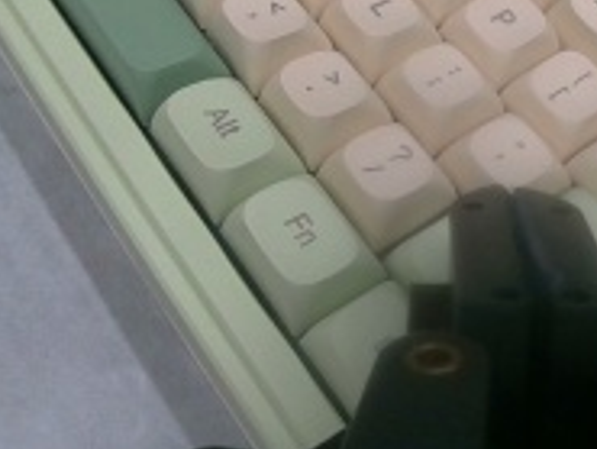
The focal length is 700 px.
Operator: Which one is deeper in the image, point 472,256 or point 79,395?
Robot: point 79,395
Operator: Estimate the camera's range to point 243,4.
Robot: around 13.2 centimeters
Operator: what depth is point 295,169 at
Robot: around 11.9 centimeters
